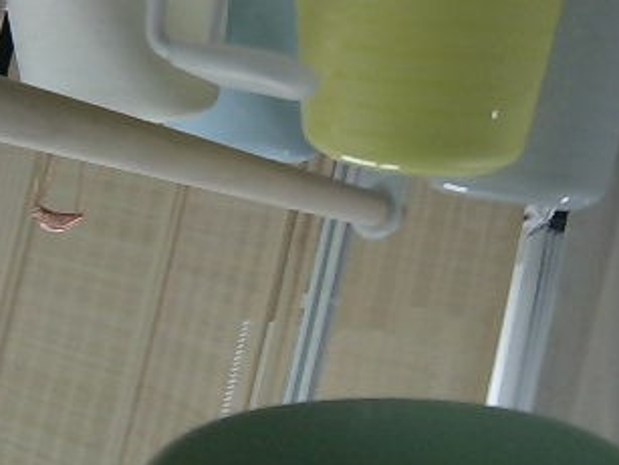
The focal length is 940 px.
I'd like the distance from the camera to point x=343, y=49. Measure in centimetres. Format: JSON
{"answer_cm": 21}
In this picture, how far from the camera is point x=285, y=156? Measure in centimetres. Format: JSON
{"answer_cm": 31}
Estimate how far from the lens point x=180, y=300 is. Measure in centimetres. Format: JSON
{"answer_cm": 143}
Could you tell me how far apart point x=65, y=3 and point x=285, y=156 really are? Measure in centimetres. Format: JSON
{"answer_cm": 10}
